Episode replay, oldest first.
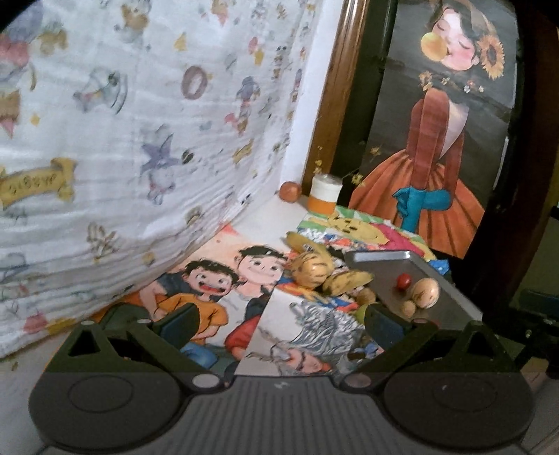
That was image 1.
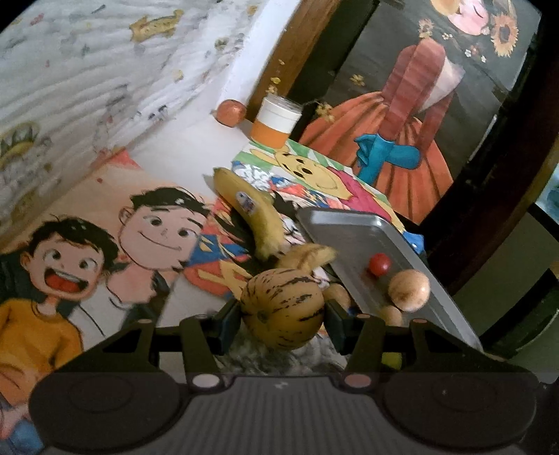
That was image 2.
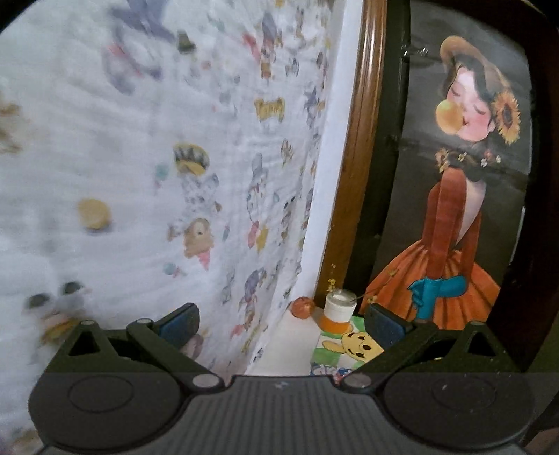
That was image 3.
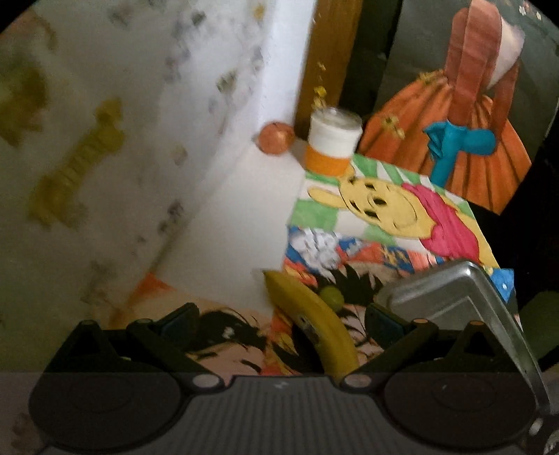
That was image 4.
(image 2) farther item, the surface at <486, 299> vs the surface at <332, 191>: The surface at <486, 299>
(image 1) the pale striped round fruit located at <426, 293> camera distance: 14.4 inches
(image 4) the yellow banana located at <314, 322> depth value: 7.9 inches
